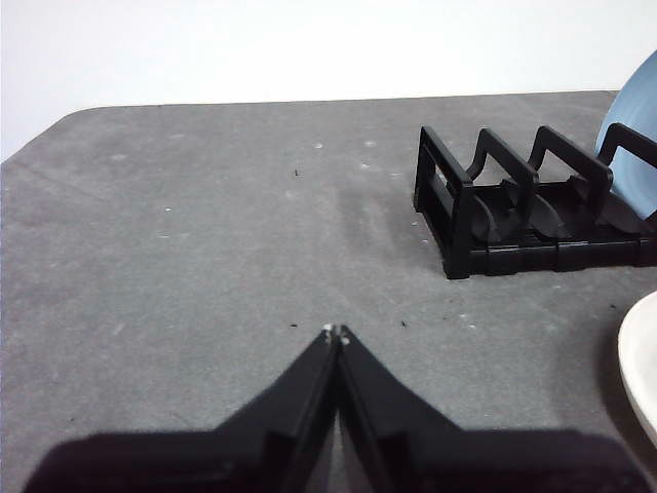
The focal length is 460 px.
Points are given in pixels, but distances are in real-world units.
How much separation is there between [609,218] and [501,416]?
0.21 metres

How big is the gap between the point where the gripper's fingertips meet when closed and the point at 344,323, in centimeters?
17.8

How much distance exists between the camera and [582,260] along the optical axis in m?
0.35

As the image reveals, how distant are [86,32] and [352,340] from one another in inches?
29.34

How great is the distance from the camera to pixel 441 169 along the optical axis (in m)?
0.35

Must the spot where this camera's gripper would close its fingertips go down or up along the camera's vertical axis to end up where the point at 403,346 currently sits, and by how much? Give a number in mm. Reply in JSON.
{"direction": "down", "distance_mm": 35}

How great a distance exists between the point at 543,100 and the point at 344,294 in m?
0.56

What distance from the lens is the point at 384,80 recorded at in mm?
739

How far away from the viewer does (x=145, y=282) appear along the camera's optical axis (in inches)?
13.67

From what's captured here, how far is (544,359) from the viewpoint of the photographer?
0.923 feet

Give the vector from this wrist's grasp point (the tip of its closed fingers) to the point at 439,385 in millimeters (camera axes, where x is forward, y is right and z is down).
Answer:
(133, 59, 52)

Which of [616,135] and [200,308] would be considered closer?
[200,308]

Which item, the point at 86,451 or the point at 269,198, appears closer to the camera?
the point at 86,451

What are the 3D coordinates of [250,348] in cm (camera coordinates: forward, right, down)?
(29.0, -5.3, 6.3)

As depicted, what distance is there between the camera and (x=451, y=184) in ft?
1.07

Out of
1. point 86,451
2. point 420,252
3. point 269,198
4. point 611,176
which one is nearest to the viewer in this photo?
point 86,451

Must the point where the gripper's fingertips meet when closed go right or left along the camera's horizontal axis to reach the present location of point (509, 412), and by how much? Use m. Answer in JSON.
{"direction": "right", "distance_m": 0.093}

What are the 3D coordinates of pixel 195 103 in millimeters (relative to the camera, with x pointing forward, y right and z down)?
(739, -222, -227)

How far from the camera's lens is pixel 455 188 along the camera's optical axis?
317 mm

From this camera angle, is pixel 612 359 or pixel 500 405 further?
pixel 612 359

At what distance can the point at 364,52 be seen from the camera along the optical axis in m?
0.71

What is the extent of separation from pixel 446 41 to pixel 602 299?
1.711 feet

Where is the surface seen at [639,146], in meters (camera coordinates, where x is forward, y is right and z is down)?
(0.377, 0.244, -0.081)

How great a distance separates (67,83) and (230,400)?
0.66m

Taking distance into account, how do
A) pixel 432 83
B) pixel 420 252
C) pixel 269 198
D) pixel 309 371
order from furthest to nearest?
pixel 432 83
pixel 269 198
pixel 420 252
pixel 309 371

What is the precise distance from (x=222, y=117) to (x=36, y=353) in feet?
1.52

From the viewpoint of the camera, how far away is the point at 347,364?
0.343 ft
